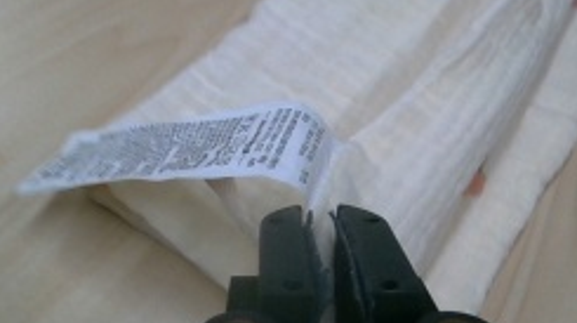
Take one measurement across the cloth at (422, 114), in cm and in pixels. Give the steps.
Actual size ≈ 13.2 cm
Endpoints: (253, 16), (542, 185)
Size in the image = √((542 - 253)² + (185 - 16)²) = 335 px
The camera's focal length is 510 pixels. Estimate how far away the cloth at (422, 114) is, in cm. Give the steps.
Distance from the camera = focal length × actual size / size in the image = 510 × 13.2 / 335 = 20.1 cm
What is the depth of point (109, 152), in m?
0.14
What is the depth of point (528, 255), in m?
0.17
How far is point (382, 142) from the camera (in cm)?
17.9
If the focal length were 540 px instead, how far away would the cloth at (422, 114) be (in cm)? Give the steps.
Distance from the camera = focal length × actual size / size in the image = 540 × 13.2 / 335 = 21.3 cm
